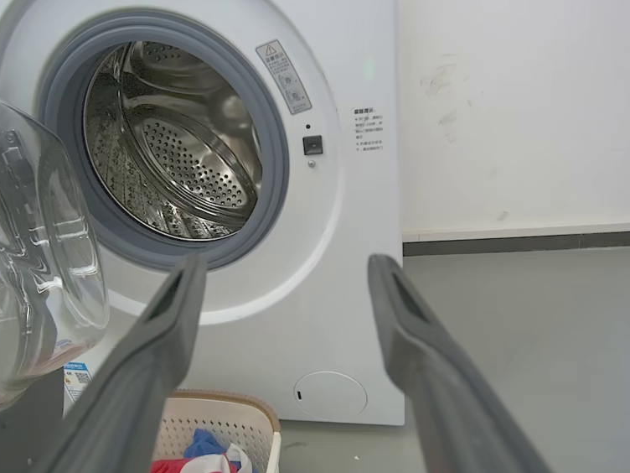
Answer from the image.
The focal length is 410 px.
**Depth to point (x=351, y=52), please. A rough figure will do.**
Approx. 43 cm

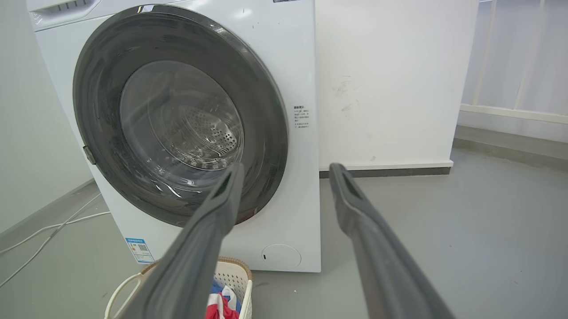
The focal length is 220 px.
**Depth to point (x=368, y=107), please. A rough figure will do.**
Approx. 101 cm

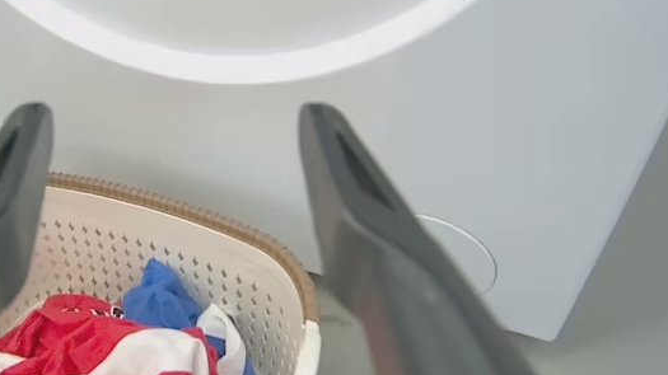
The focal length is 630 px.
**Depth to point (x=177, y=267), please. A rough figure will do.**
Approx. 53 cm

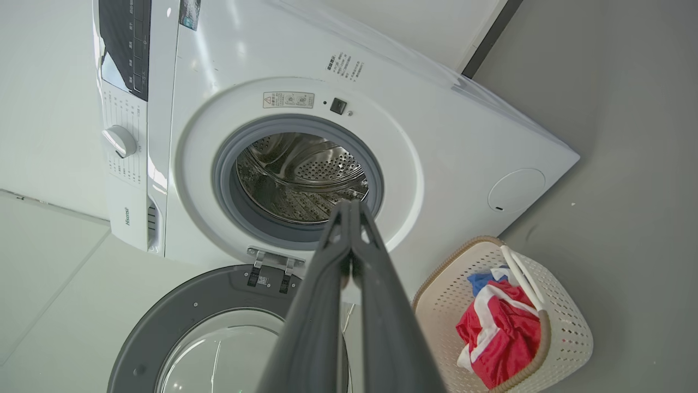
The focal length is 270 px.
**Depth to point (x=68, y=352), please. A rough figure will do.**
Approx. 81 cm

